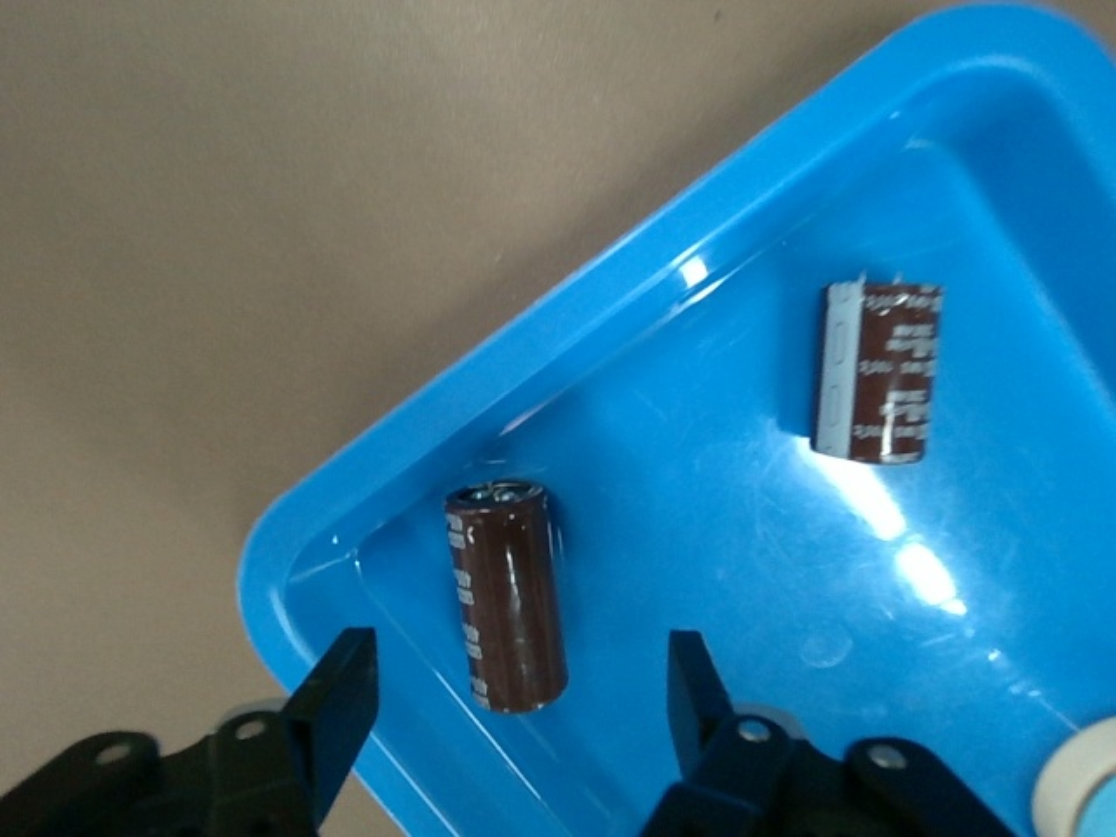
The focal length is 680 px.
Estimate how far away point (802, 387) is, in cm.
19.9
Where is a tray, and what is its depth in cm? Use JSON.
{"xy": [576, 313], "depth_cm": 16.7}
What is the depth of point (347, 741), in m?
0.136
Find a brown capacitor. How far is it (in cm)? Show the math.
Location: (508, 595)
Endpoints: (492, 481), (525, 713)
Size in the image = sqrt((525 - 492)^2 + (713 - 481)^2) = 234 px
Actual size: about 6.5 cm
Distance from the camera = focal length * actual size / size in the image = 680 * 6.5 / 234 = 18.9 cm
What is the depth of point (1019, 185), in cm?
17.7
